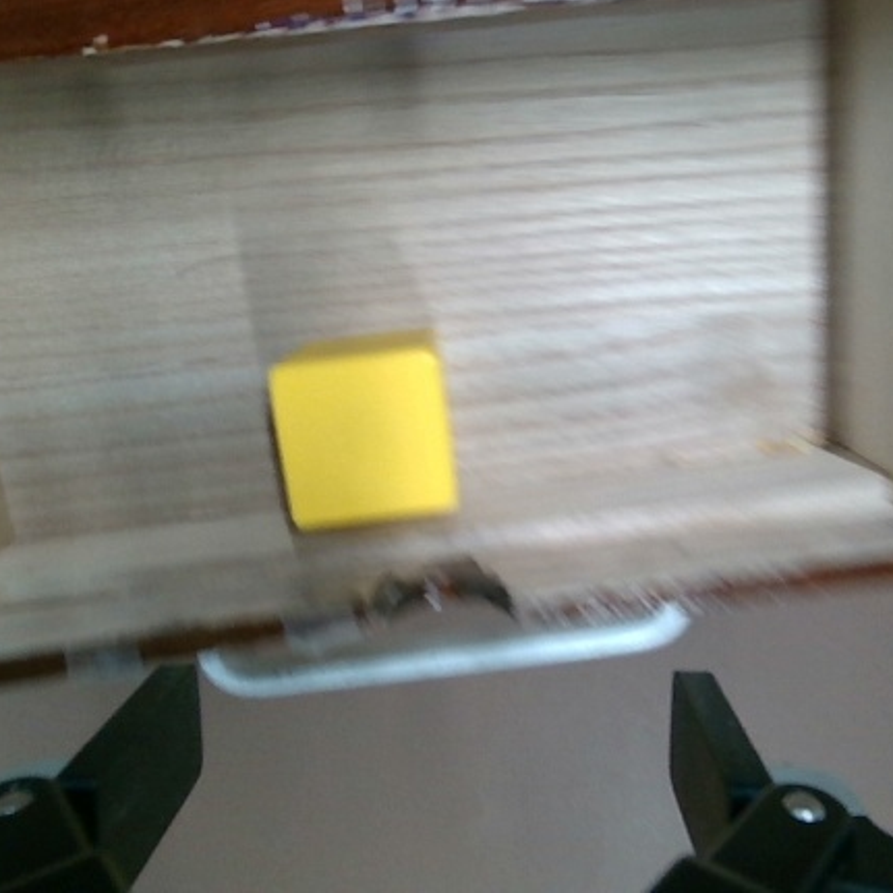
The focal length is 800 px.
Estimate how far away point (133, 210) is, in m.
0.26
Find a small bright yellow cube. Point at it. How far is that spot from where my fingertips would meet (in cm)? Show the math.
Where the fingertips would meet: pixel (443, 690), depth ≈ 16.4 cm
Small bright yellow cube: pixel (359, 411), depth ≈ 23.2 cm
Ahead = object depth - fingertip depth = 23.2 - 16.4 = 6.8 cm
Right of the fingertips ≈ -2.9 cm
Down from the fingertips ≈ -5.6 cm
Total distance = √(ahead² + right² + down²) = √(6.8² + (-2.9)² + (-5.6)²) = 9.3 cm
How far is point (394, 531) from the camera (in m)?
0.26
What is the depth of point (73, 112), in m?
0.25
